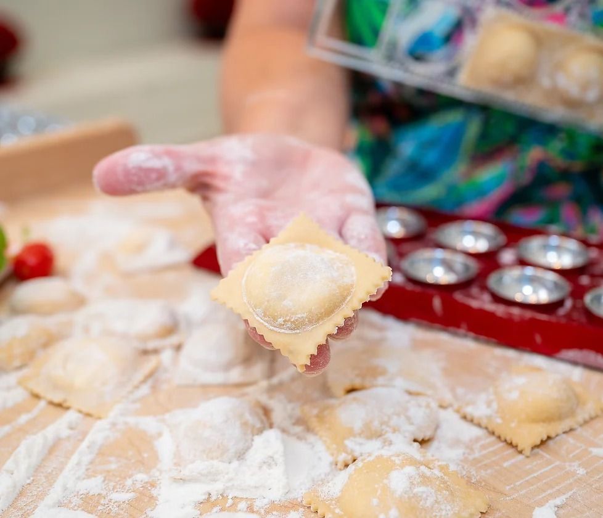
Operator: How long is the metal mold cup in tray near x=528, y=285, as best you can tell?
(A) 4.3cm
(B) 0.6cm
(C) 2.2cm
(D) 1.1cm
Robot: A
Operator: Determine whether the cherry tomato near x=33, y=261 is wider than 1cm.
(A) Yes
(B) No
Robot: A
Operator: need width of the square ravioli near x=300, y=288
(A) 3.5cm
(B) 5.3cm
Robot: B
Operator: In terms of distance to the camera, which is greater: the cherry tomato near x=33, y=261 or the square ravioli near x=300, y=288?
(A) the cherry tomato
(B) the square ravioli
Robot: A
